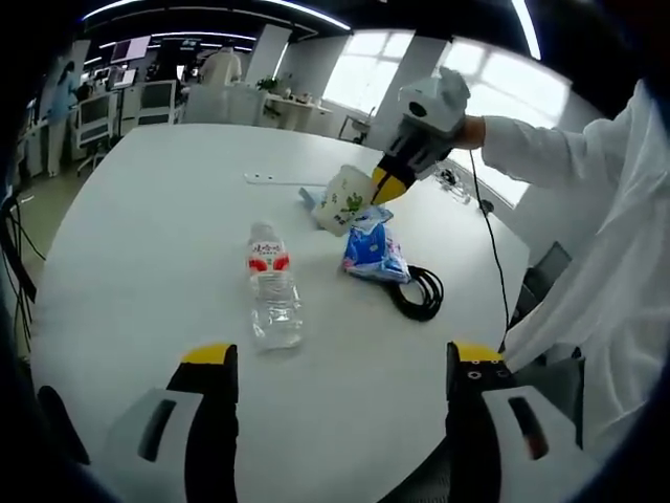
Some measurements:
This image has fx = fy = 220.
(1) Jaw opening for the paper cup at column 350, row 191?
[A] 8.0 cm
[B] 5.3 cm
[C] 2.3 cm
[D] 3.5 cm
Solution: [B] 5.3 cm
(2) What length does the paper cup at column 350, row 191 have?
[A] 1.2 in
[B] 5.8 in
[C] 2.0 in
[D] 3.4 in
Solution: [D] 3.4 in
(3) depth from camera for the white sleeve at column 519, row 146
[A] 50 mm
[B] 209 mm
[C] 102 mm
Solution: [B] 209 mm
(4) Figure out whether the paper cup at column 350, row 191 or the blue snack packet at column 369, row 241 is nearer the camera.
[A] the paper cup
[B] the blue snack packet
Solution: [A] the paper cup
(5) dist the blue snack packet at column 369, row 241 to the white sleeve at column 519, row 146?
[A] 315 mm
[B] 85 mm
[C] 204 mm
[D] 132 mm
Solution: [A] 315 mm
